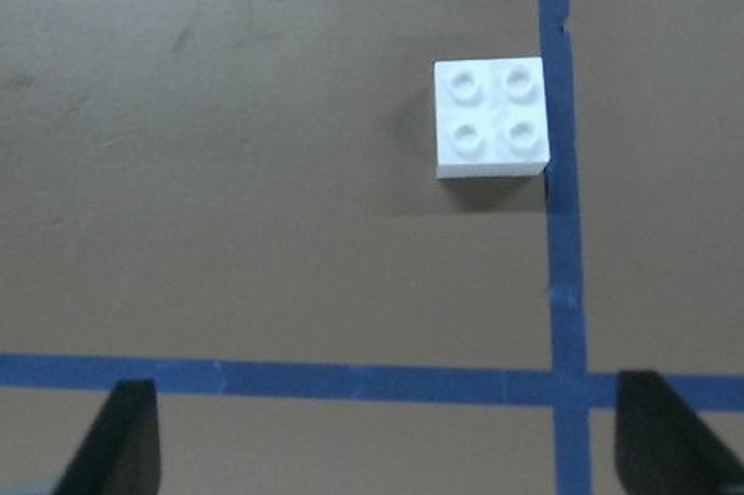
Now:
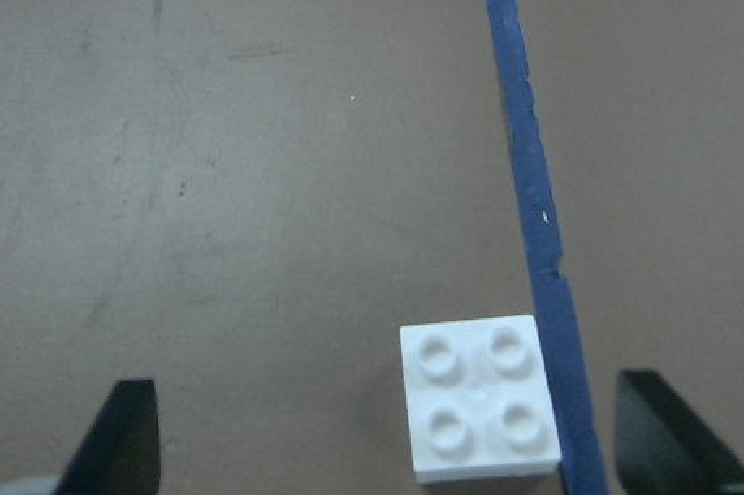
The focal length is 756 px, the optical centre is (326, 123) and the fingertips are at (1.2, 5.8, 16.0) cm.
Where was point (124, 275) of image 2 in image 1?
[202, 12]
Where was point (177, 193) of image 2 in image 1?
out of view
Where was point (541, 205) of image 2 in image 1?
out of view
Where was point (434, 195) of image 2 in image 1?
out of view
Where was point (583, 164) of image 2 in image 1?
out of view
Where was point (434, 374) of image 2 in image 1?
[460, 97]
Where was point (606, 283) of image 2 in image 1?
[601, 38]
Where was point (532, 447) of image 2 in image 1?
[528, 152]
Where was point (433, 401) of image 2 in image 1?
[457, 117]
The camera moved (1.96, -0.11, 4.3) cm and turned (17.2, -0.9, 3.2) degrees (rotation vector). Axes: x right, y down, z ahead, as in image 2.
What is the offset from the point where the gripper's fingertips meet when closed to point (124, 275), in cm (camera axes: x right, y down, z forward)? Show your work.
Match in image 1: (202, 12)
Lens distortion: small
Corrected for the turn = (202, 12) rotated by (-17.2, 0.9, -3.2) degrees = (214, 247)
Shift in x = 214 - 124 = 90 px
Pixels from centre = 214 - 326 = -112 px
Depth = (focal length × move right - pixels from centre × move ahead) / shift = (756 × 1.96 - (-112) × 4.3) / 90 = (1481.76 - (-481.6)) / 90 = 1963.36 / 90 = 21.8 cm
Right of the camera = (x - centre x) × depth / focal length = (124 - 326) × 21.8 / 756 = -5.8 cm
Down from the camera = (y - centre y) × depth / focal length = (275 - 123) × 21.8 / 756 = 4.4 cm
From the fingertips = (right, down, depth) - fingertips = (-5.8, 4.4, 21.8) - (1.2, 5.8, 16.0) = (-7.0, -1.4, 5.8) cm
If I closed now, would that point be between the fingertips? no
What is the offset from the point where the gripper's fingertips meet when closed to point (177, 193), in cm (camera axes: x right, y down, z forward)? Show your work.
Match in image 1: out of view, so can't triangulate
Depth by eye ≈ 23.0 cm
Right of the camera = (x - centre x) × depth / focal length = (177 - 326) × 23.0 / 756 = -4.5 cm
Down from the camera = (y - centre y) × depth / focal length = (193 - 123) × 23.0 / 756 = 2.1 cm
From the fingertips = (right, down, depth) - fingertips = (-4.5, 2.1, 23.0) - (1.2, 5.8, 16.0) = (-5.7, -3.7, 7.0) cm
If I closed now, would that point be between the fingertips? no
